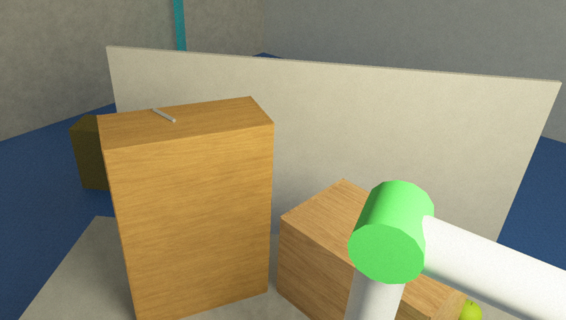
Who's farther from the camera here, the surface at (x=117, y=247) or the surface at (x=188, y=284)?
Farther: the surface at (x=117, y=247)

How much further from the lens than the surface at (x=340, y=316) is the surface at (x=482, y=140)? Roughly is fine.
The surface at (x=482, y=140) is farther by 0.5 meters.

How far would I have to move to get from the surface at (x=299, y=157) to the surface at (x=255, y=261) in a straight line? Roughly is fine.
Somewhere around 0.6 meters.

